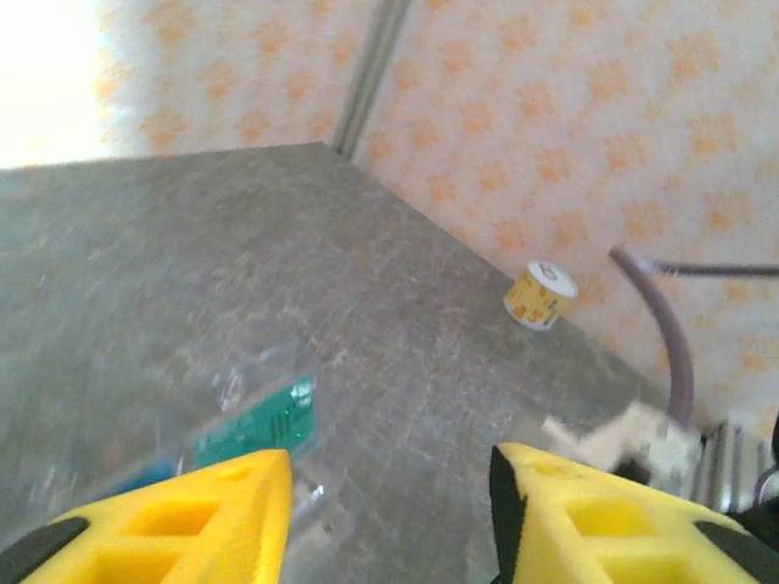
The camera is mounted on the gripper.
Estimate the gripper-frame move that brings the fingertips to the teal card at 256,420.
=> left 76 mm, then down 111 mm, then forward 143 mm
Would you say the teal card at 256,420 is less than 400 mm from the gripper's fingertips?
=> yep
